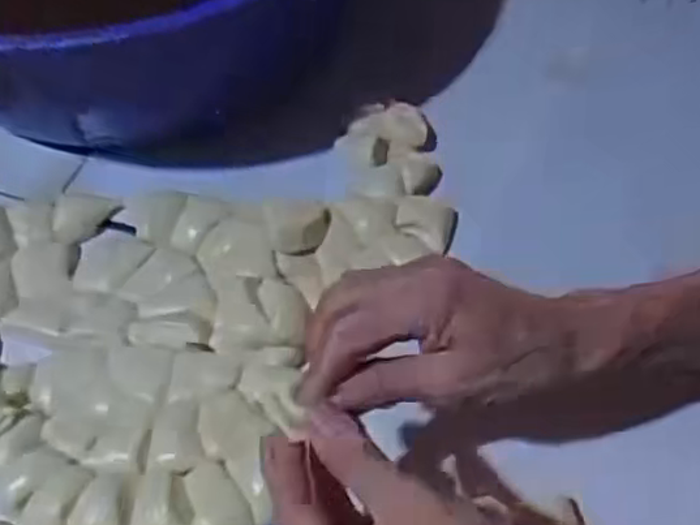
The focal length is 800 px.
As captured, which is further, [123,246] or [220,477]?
[123,246]

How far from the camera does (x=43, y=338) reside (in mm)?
533

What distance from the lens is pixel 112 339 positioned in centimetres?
51.5

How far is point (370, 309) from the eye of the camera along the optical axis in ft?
1.189

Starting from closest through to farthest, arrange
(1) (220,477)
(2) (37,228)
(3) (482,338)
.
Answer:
(3) (482,338) < (1) (220,477) < (2) (37,228)

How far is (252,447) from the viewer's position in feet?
1.541

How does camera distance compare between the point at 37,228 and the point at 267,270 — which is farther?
the point at 37,228

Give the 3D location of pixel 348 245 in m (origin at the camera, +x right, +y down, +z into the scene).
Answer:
(0.001, -0.011, 0.548)

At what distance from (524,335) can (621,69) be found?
484mm

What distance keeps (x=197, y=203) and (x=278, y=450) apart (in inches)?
10.21

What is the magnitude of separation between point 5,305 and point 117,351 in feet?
0.302

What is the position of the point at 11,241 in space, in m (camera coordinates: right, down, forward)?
(-0.223, -0.012, 0.577)

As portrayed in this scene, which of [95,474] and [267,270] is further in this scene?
[267,270]

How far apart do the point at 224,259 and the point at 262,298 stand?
4.9cm

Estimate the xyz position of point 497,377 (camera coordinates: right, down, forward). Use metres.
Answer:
(0.067, 0.052, 0.352)

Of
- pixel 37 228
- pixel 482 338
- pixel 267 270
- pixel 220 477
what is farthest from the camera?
pixel 37 228

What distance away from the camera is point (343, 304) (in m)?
0.373

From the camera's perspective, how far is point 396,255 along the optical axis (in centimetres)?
54.4

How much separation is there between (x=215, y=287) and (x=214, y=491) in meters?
0.137

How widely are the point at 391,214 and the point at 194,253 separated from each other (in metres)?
0.135

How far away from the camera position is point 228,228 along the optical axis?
55.3 centimetres

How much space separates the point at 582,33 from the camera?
732mm

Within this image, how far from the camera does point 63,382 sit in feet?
1.695
